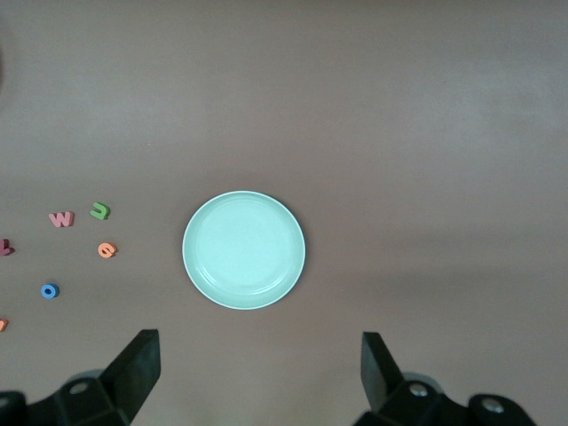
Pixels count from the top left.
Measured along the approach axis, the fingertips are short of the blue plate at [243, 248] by 0.41 m.
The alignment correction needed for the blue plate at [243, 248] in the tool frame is 0.06 m left and 0.04 m down.
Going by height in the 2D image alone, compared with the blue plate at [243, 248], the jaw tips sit lower.
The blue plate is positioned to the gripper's left.
